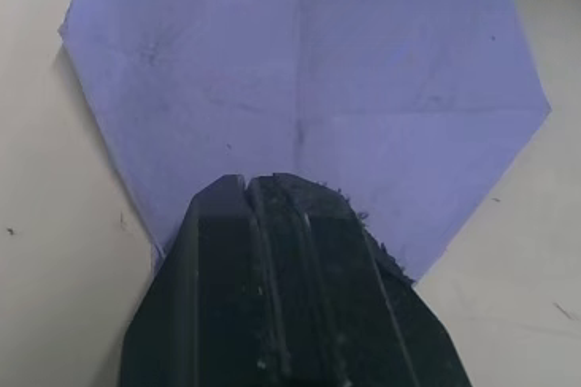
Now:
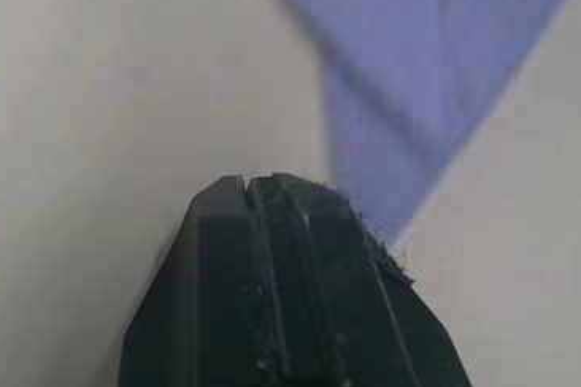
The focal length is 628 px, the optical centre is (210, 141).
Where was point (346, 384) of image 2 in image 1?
on the gripper
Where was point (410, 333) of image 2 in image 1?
on the gripper
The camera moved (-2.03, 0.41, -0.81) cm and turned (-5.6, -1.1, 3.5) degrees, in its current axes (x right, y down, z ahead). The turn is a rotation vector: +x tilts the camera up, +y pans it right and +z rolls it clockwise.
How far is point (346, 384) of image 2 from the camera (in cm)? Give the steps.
Match in image 1: it moves with the camera, so can't triangulate
Depth by eye ≈ 5.5 cm
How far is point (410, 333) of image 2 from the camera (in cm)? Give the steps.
Match in image 1: it moves with the camera, so can't triangulate
Depth by eye ≈ 6.3 cm
